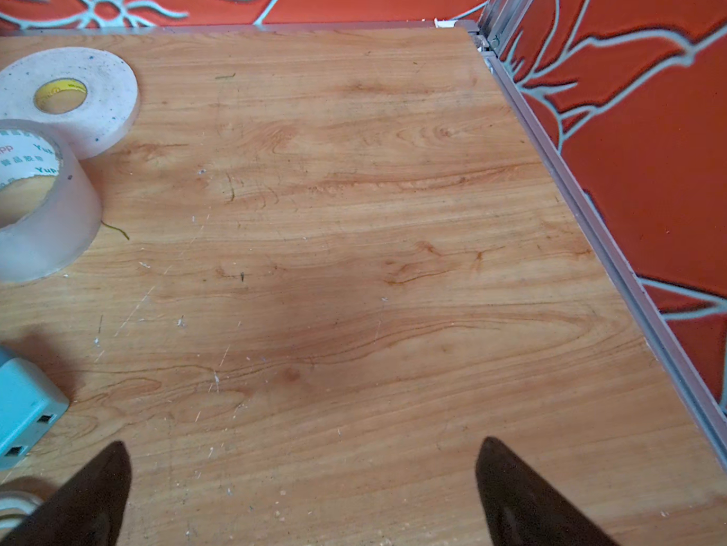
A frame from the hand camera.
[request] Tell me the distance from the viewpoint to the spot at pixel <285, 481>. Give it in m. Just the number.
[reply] 0.204
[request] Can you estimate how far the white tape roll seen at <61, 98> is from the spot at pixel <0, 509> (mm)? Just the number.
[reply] 289
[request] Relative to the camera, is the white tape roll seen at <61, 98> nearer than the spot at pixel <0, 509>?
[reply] no
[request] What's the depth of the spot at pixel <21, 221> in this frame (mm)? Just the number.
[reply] 177
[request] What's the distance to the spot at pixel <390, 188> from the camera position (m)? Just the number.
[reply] 0.313
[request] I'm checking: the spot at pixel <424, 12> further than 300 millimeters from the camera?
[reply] yes
